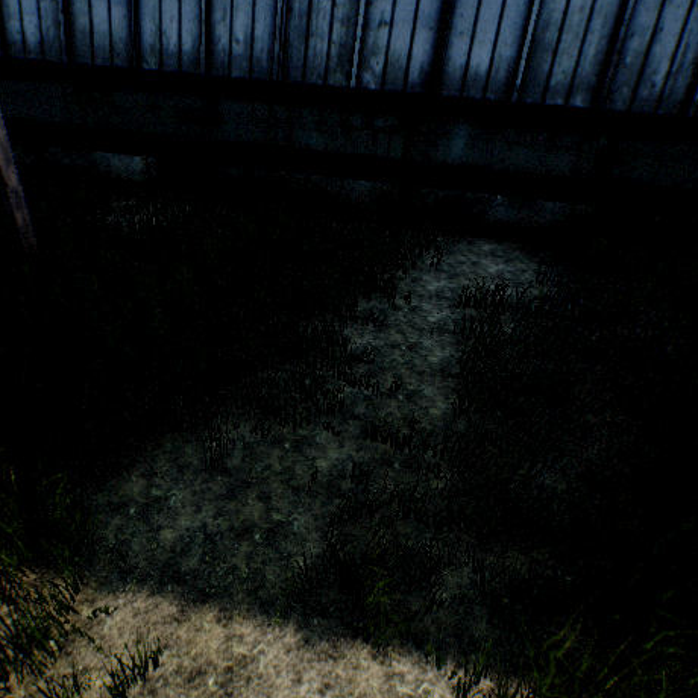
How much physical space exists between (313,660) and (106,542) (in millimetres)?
1674

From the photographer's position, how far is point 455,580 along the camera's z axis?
3.45 metres

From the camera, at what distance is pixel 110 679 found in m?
2.59

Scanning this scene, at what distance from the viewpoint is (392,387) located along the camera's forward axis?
16.9 feet

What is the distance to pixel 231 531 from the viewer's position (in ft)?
11.5

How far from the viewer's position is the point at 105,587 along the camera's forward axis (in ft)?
9.91

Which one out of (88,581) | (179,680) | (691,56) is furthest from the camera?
(691,56)

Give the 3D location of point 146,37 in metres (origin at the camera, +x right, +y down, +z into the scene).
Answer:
(-3.98, -6.00, 9.36)

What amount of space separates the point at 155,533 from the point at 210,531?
0.40 meters

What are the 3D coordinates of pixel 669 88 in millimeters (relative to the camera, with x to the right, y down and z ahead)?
(5373, -4381, 9077)

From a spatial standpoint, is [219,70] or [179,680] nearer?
[179,680]

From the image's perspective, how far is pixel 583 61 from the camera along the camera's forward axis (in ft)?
29.6

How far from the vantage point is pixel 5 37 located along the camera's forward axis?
31.3ft

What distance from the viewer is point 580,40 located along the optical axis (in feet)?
29.3

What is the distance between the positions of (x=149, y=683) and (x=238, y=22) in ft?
34.1

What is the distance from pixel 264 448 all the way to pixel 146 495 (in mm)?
1078

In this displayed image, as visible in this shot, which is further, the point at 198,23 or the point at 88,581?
the point at 198,23

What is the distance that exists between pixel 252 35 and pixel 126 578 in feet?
31.5

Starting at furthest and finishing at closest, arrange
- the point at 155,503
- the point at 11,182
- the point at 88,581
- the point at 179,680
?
1. the point at 11,182
2. the point at 155,503
3. the point at 88,581
4. the point at 179,680

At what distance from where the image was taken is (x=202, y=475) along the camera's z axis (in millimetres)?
3928

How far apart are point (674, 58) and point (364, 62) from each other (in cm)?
515

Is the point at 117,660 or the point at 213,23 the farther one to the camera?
the point at 213,23

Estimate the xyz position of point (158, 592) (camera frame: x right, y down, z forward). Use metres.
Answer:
(-1.28, 1.63, 3.05)
